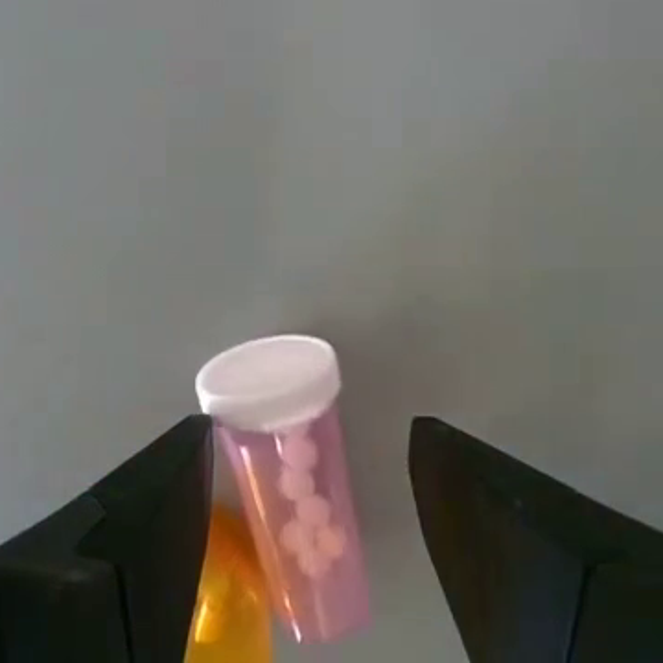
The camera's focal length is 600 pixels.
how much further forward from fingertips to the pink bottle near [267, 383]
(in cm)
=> Roughly 0.7 cm ahead of the tips.
